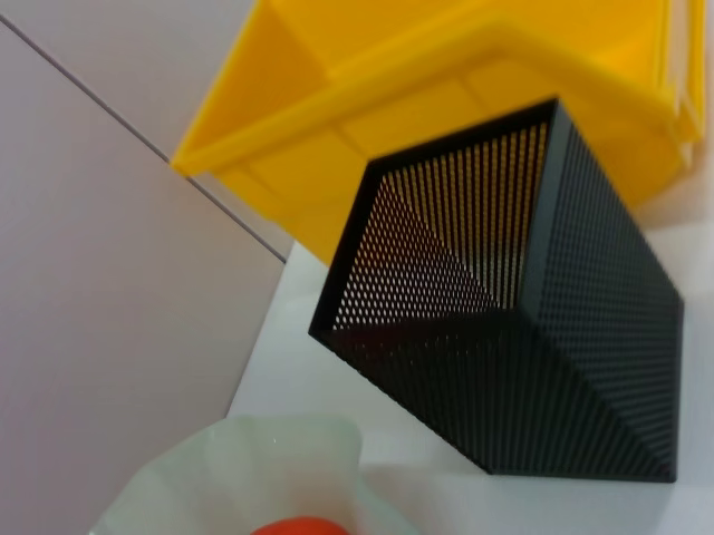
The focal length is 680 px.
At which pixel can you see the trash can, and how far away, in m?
(368, 100), 0.266 m

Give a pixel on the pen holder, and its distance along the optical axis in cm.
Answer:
(524,334), 16.7 cm

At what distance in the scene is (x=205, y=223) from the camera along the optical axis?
40.9cm

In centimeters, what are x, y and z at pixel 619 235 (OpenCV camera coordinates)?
(8.4, -1.1, 21.3)

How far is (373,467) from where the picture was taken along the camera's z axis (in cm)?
30.5

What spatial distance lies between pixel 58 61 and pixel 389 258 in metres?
0.227

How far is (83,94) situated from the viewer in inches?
14.26

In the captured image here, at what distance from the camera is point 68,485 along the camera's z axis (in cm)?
32.2

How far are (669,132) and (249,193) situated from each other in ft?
0.638

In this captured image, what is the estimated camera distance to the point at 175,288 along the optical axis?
38.5cm

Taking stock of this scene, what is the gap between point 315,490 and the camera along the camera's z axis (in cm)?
26.8

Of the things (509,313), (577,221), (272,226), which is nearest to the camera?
(509,313)

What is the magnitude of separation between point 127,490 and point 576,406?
212 mm

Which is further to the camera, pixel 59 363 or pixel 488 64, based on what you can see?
pixel 59 363

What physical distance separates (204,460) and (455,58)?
19.9cm

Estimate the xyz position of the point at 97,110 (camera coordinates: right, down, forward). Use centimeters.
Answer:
(-13.5, -8.6, 36.7)

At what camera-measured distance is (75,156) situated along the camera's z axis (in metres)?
0.352

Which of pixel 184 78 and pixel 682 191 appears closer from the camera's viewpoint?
pixel 682 191

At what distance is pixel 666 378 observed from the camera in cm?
22.7
